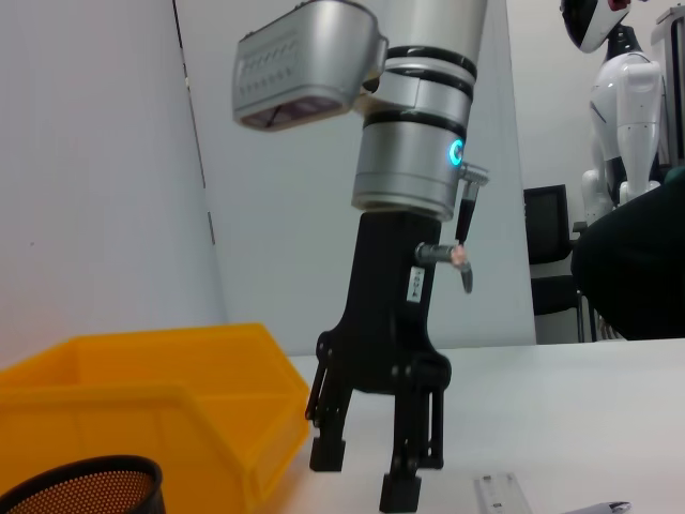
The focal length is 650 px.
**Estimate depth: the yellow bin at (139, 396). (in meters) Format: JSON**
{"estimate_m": 0.424}

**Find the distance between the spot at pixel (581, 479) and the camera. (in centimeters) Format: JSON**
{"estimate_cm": 46.4}

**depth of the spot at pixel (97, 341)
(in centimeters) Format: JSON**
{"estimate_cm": 57.6}

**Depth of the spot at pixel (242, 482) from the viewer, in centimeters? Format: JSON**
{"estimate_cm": 41.7}

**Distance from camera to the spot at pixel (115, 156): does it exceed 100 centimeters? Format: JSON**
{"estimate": false}

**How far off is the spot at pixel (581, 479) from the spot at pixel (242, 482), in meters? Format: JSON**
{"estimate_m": 0.238}

